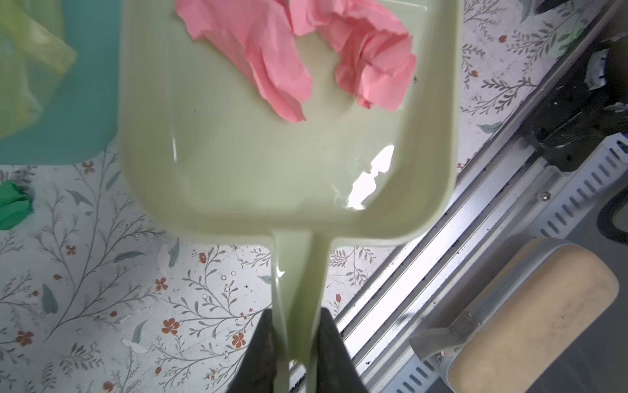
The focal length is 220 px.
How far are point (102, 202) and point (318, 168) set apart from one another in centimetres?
26.1

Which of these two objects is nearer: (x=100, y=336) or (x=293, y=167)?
(x=293, y=167)

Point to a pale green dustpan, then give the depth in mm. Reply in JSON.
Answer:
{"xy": [254, 163], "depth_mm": 96}

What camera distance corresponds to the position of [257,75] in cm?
9.1

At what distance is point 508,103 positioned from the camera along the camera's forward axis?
0.236 meters

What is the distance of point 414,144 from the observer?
0.099 meters

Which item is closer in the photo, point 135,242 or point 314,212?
point 314,212

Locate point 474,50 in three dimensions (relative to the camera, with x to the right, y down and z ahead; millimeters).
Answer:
(190, -143, 232)

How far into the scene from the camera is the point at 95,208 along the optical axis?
0.786 feet

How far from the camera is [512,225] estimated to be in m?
0.242

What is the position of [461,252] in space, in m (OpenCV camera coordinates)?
(0.187, 0.060, 0.246)

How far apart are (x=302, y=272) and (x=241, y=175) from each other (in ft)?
0.150

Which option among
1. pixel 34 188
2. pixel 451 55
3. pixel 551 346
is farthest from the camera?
pixel 34 188

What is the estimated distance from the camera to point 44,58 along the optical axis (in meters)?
0.109

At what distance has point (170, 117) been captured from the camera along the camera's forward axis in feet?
0.293

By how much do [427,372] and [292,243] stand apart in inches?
11.41

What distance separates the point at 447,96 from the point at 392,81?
0.023 metres

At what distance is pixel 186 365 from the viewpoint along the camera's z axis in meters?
0.251
